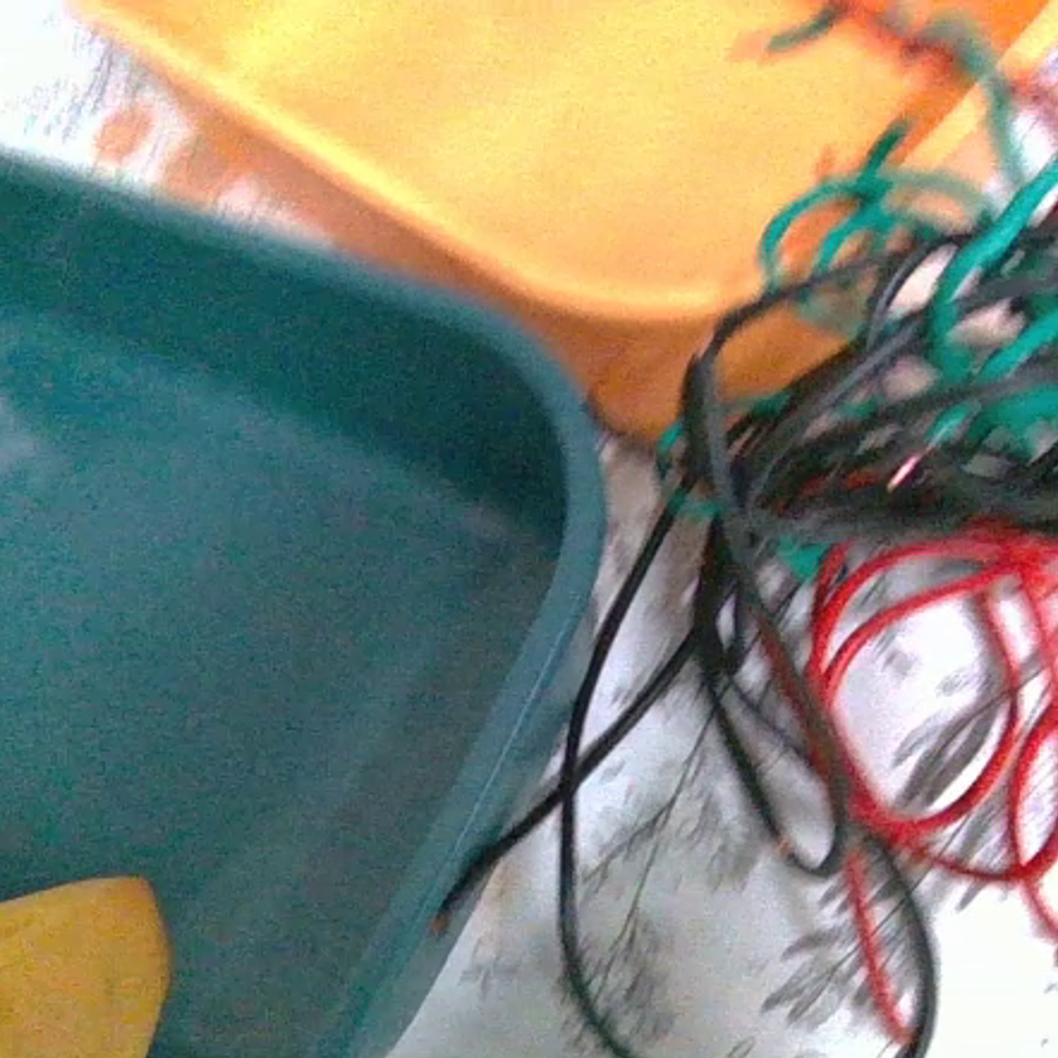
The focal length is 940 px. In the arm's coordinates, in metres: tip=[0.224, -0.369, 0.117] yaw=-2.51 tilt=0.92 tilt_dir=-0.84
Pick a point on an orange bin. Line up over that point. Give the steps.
Orange bin: at (575, 161)
Spot straight below the gripper: (688, 972)
Error right in the image ≈ -0.020 m
Error up in the image ≈ 0.212 m
Image right, in the arm's axes = (cos(yaw), sin(yaw)) = (cos(-2.51), sin(-2.51)) = (-0.807, -0.590)
Image up, in the arm's axes = (-sin(yaw), cos(yaw)) = (0.590, -0.807)
Move = error right * image right + error up * image up = -0.020 * (-0.807, -0.590) + 0.212 * (0.590, -0.807) = (0.141, -0.159) m
New position = tip + move = (0.224, -0.369) + (0.141, -0.159) = (0.365, -0.528) m
Distance to move = sqrt(0.141^2 + (-0.159)^2) = 0.213 m
Already lined up (within 0.02 m)? 0.213 >= 0.02, so no
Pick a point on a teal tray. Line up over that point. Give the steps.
Teal tray: at (219, 515)
Spot straight below the gripper: (688, 972)
Error right in the image ≈ -0.112 m
Error up in the image ≈ 0.108 m
Image right, in the arm's axes = (cos(yaw), sin(yaw)) = (cos(-2.51), sin(-2.51)) = (-0.807, -0.590)
Image up, in the arm's axes = (-sin(yaw), cos(yaw)) = (0.590, -0.807)
Move = error right * image right + error up * image up = -0.112 * (-0.807, -0.590) + 0.108 * (0.590, -0.807) = (0.154, -0.021) m
New position = tip + move = (0.224, -0.369) + (0.154, -0.021) = (0.378, -0.390) m
Distance to move = sqrt(0.154^2 + (-0.021)^2) = 0.155 m
Already lined up (within 0.02 m)? 0.155 >= 0.02, so no
